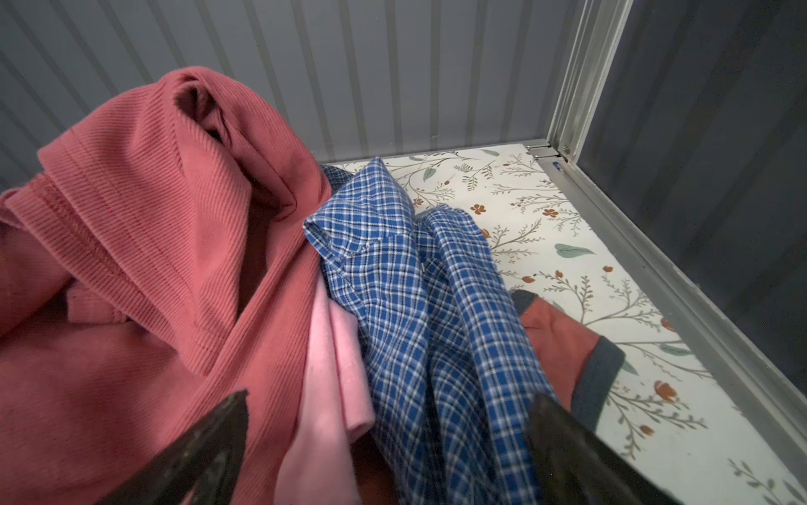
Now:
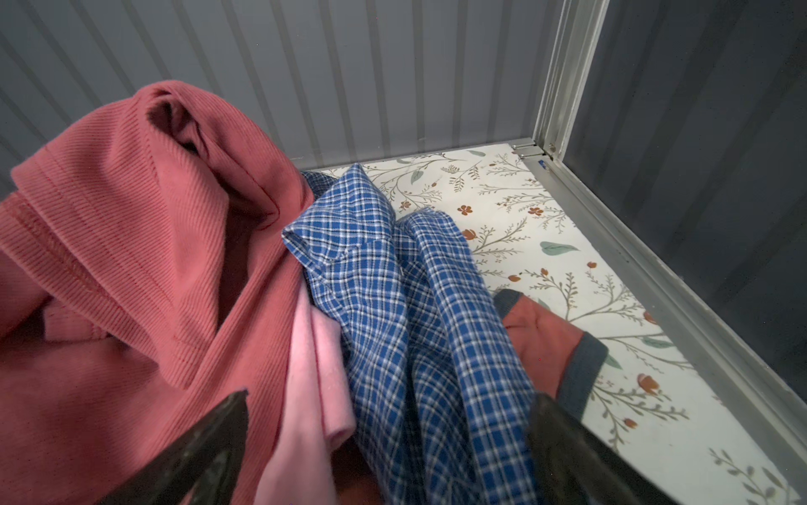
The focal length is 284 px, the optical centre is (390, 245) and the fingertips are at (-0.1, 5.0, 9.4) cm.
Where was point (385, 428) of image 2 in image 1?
[405, 423]
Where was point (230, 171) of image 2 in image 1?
[252, 160]
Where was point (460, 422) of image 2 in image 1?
[479, 422]
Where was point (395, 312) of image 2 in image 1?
[416, 308]
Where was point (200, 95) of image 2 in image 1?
[226, 82]
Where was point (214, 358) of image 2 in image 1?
[234, 346]
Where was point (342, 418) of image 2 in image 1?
[362, 411]
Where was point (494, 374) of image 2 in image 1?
[517, 376]
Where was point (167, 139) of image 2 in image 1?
[193, 124]
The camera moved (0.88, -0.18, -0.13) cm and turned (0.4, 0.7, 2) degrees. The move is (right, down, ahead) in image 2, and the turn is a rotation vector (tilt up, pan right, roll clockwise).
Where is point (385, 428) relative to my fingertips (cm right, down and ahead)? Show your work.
In image 1: (405, 423)
Lens distortion: small
Corrected for the turn = (405, 423) rotated by (-0.4, -0.7, -2) degrees = (408, 425)
Disparity in x = 408 - 385 = 23 px
Pixels from centre = 408 - 390 = 18 px
Depth = (focal length · move right - pixels from centre · move ahead) / disparity = (284 · 0.88 - 18 · (-0.13)) / 23 = (249.92 - (-2.34)) / 23 = 252.26 / 23 = 11.0 cm
Right of the camera ≈ -0.2 cm
Down from the camera ≈ 6.6 cm
From the fingertips = (right, down, depth) - fingertips = (-0.2, 6.6, 11.0) - (-0.1, 5.0, 9.4) = (-0.1, 1.6, 1.6) cm
Would closing now pinch that exact spot? no
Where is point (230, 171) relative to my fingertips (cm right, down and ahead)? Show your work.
In image 1: (252, 160)
Lens distortion: small
Corrected for the turn = (252, 160) rotated by (-0.4, -0.7, -2) degrees = (245, 167)
Disparity in x = 245 - 230 = 15 px
Pixels from centre = 245 - 390 = -145 px
Depth = (focal length · move right - pixels from centre · move ahead) / disparity = (284 · 0.88 - (-145) · (-0.13)) / 15 = (249.92 - 18.85) / 15 = 231.07 / 15 = 15.4 cm
Right of the camera ≈ -8.6 cm
Down from the camera ≈ -3.8 cm
From the fingertips = (right, down, depth) - fingertips = (-8.6, -3.8, 15.4) - (-0.1, 5.0, 9.4) = (-8.5, -8.8, 6.0) cm
Would closing now pinch that exact spot? no
